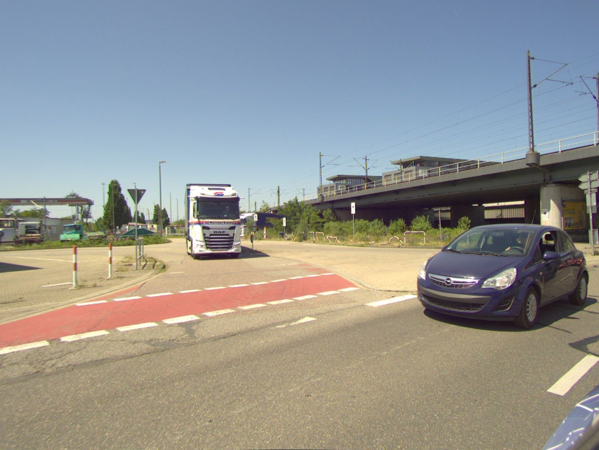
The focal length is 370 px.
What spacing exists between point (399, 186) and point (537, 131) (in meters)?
19.0

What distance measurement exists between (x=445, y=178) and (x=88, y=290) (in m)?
38.3

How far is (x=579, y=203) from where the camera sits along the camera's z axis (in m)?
31.9

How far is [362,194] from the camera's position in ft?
201

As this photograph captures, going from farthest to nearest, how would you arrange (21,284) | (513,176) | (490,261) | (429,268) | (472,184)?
(472,184) > (513,176) > (21,284) > (429,268) > (490,261)

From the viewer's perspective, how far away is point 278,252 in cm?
2287

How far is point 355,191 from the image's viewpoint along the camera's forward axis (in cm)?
5915

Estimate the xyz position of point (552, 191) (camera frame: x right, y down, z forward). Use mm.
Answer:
(20679, -2683, 30989)

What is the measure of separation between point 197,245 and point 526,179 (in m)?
30.0

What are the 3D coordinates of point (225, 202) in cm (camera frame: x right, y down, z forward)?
(-427, -122, 2118)

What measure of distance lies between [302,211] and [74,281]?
45900 mm

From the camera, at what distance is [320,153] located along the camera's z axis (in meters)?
70.1

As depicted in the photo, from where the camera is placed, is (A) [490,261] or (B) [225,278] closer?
(A) [490,261]

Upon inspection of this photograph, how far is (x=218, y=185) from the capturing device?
22004mm

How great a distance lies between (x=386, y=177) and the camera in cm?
5073

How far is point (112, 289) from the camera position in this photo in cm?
882

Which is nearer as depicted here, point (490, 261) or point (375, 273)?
point (490, 261)

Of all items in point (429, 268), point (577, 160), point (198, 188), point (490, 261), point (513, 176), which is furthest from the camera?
point (513, 176)

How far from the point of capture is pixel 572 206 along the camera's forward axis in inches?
1234

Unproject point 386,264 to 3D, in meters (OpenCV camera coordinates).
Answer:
(3.38, 1.49, 14.57)

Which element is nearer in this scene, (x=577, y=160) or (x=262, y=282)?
(x=262, y=282)

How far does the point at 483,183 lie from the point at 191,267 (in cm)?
3362

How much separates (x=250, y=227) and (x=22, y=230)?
2839cm
